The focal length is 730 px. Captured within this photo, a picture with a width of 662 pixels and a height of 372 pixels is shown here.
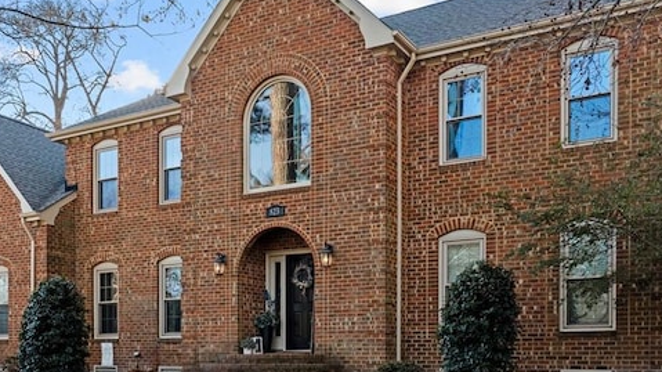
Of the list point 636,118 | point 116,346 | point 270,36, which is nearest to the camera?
point 636,118

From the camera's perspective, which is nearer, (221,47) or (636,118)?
(636,118)

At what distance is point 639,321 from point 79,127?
1292cm

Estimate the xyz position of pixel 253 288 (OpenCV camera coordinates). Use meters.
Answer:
(-1.49, 1.97, 13.92)

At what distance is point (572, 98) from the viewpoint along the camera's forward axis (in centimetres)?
1177

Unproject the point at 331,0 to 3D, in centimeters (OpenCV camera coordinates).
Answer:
(0, -334, 1325)

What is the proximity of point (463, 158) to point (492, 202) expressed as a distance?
0.96 m

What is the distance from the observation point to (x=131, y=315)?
16253mm

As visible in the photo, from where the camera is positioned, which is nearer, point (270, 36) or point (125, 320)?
point (270, 36)

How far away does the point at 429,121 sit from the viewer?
42.1 ft

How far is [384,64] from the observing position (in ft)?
41.6

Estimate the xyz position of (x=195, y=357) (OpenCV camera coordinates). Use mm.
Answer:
(-2654, 3357, 14061)

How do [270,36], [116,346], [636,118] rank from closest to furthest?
[636,118] → [270,36] → [116,346]

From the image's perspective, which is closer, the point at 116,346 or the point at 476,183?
the point at 476,183

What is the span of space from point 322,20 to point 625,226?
641 centimetres

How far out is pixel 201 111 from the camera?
570 inches

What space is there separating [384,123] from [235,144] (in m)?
3.10

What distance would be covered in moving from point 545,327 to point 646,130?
3.34 meters

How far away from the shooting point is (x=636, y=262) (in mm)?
10365

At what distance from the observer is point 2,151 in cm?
1864

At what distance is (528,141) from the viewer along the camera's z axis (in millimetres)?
11953

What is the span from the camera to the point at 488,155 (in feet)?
40.3

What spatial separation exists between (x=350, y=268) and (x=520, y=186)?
3.15m
